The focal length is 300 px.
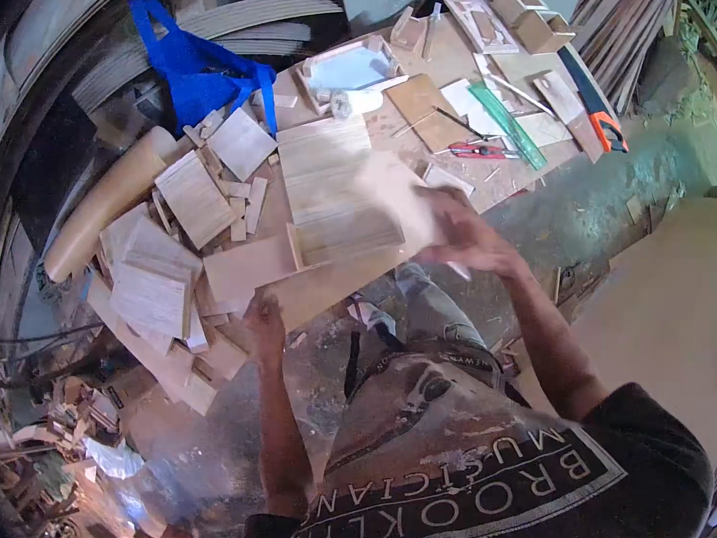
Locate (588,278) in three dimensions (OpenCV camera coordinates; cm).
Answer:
(142.3, 5.4, 144.2)

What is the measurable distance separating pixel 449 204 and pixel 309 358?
118.1 centimetres

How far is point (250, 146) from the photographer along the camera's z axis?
1.847 ft

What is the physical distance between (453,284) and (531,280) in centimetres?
101.3

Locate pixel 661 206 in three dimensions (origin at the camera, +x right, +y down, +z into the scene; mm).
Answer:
(2509, -551, 1450)

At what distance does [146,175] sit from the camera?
1.652ft

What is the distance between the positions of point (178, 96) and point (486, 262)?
714 mm

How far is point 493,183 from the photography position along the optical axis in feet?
1.983

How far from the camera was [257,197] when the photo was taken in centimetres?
58.2

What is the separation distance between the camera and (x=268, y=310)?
522 mm

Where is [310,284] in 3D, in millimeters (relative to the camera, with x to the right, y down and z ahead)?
(-98, 32, 603)

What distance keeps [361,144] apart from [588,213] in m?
1.664

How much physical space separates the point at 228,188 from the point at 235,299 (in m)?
0.228

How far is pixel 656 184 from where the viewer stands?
1441 mm

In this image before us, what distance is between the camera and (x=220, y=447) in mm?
1408

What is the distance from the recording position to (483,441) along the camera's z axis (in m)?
0.198

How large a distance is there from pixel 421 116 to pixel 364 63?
0.615ft

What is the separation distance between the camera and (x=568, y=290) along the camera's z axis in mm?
1427
